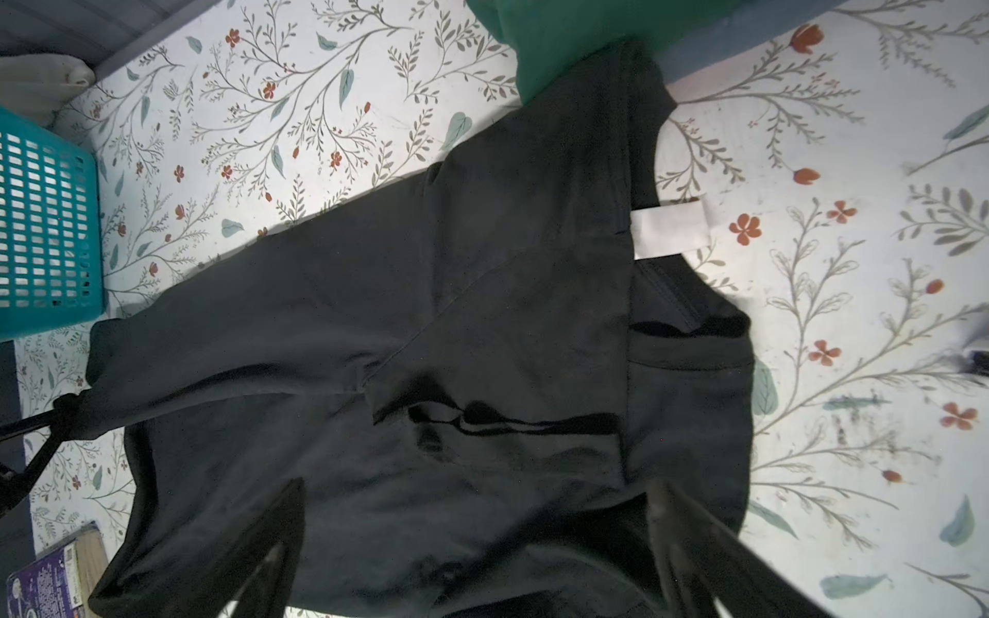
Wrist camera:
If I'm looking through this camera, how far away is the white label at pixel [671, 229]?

~22.4cm

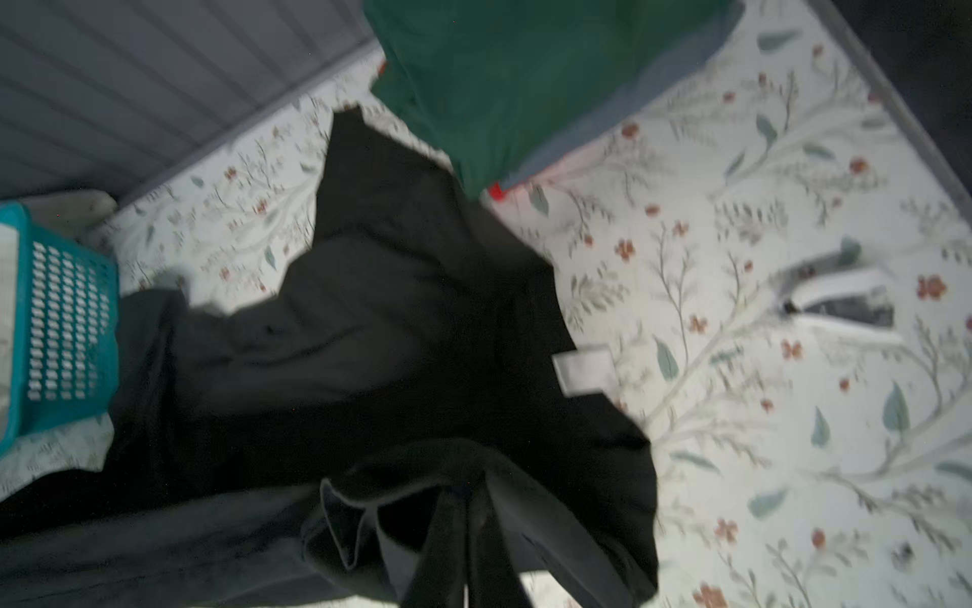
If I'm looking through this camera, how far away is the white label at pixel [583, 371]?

~29.0cm

